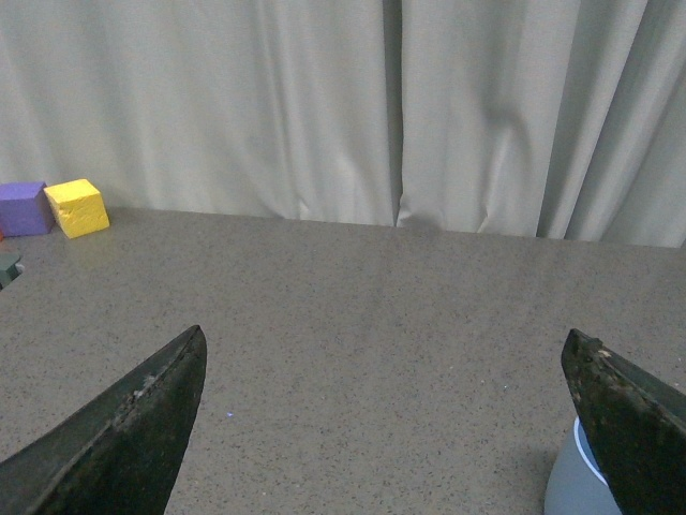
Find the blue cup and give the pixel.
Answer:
[573, 488]

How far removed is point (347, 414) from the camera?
1.292ft

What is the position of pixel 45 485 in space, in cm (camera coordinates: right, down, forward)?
(-3.9, 2.9, 5.6)

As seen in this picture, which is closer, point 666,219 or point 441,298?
point 441,298

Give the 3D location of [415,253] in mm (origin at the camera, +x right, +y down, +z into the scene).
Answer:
(110, -15, 648)

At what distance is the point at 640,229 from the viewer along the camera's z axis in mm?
693

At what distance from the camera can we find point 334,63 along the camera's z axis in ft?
1.891

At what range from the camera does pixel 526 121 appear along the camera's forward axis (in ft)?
1.943

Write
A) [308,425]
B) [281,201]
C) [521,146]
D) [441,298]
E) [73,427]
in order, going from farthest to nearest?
1. [281,201]
2. [521,146]
3. [441,298]
4. [308,425]
5. [73,427]

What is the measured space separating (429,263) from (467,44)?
29.8 centimetres

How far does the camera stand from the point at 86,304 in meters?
0.509

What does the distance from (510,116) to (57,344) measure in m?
0.631

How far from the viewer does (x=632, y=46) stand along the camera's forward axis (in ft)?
1.824

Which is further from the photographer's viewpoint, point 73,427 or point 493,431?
point 493,431

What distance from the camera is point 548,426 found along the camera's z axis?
15.41 inches

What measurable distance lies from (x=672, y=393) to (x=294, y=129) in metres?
0.601

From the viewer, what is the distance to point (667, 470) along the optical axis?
0.229 ft

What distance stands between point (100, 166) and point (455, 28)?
56.9 centimetres
